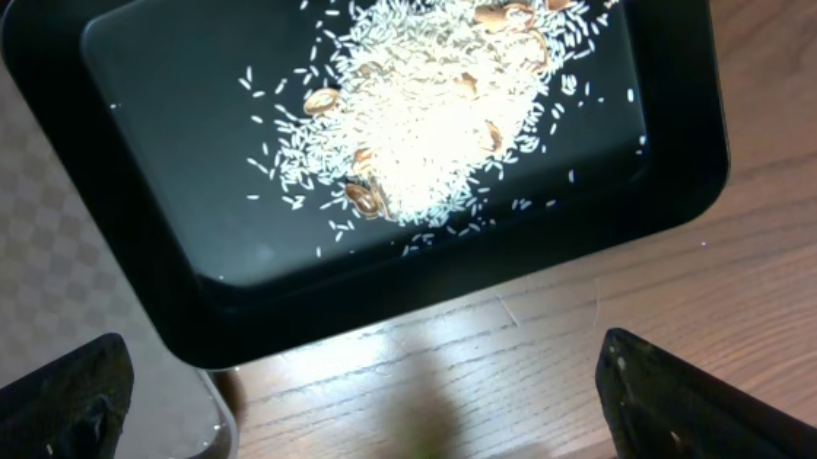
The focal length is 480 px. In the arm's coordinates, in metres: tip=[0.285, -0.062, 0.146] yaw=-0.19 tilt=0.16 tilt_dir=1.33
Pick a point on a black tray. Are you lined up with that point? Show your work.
Black tray: pixel (133, 42)
Where the gripper would land: (353, 188)
Gap right in the picture ≈ -0.105 m
Gap up in the picture ≈ 0.070 m
Picture right, in the arm's axes = (cos(yaw), sin(yaw)) = (cos(-0.19), sin(-0.19)) = (0.982, -0.189)
Picture up, in the arm's axes = (-sin(yaw), cos(yaw)) = (0.189, 0.982)
Move = gap right × picture right + gap up × picture up = -0.105 × (0.982, -0.189) + 0.070 × (0.189, 0.982) = (-0.090, 0.089) m
New position = tip + move = (0.285, -0.062) + (-0.090, 0.089) = (0.195, 0.027) m
Distance to move = √((-0.090)² + 0.089²) = 0.127 m
Lined up (within 0.02 m)? 0.127 ≥ 0.02, so no
